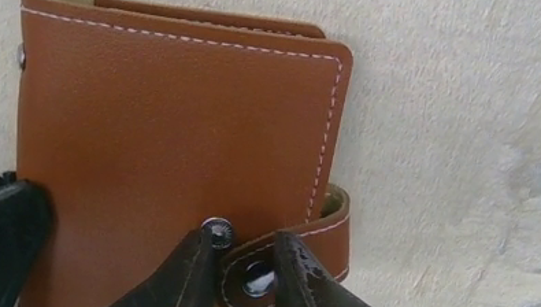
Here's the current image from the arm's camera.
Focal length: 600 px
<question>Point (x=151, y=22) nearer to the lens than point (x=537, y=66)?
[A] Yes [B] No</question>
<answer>[A]</answer>
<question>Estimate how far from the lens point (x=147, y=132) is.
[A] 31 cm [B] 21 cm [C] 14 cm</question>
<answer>[C]</answer>
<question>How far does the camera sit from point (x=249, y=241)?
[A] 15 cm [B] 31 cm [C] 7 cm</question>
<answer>[A]</answer>
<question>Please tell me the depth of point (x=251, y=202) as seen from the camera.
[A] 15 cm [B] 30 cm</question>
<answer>[A]</answer>
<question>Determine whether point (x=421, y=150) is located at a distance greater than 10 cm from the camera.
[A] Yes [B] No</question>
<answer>[A]</answer>
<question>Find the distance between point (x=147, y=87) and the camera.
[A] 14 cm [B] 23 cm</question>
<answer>[A]</answer>
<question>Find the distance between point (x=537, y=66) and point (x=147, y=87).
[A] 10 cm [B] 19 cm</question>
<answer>[A]</answer>
